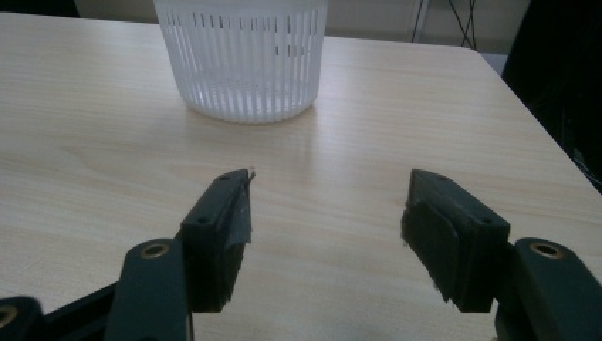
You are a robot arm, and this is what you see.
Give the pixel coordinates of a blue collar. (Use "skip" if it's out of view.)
skip
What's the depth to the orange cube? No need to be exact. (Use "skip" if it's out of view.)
skip
What distance separates the surface at column 374, row 272 from the camera? No need to be exact.
About 0.15 meters
